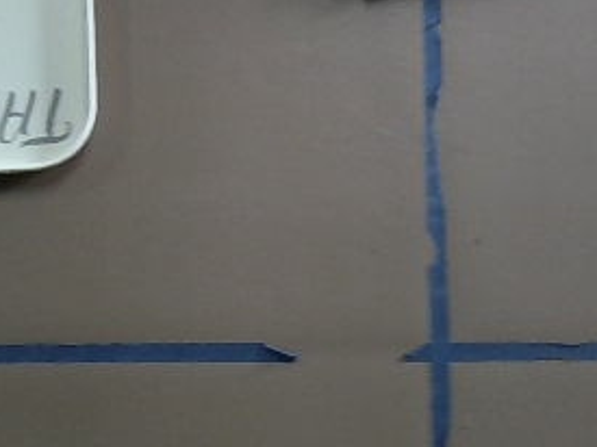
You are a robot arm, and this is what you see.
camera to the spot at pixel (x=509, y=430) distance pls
About 51.3 centimeters.
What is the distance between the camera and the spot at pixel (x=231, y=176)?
About 52.6 centimeters.
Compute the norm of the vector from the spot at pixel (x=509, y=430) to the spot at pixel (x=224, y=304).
About 15.7 centimeters.
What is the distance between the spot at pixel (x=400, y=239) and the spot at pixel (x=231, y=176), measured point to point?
About 9.4 centimeters.
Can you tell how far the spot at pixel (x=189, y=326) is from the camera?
About 51.0 centimeters.
